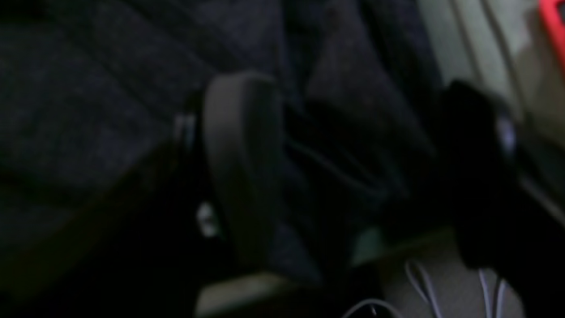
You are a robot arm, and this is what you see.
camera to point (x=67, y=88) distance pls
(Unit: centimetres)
17.0 cm.
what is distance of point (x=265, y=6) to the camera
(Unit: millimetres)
135 mm.
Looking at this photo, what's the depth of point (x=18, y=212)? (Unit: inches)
6.9 in.
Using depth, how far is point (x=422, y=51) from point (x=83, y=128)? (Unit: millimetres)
116 mm.
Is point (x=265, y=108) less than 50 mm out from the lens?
No.
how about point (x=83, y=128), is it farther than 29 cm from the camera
No.
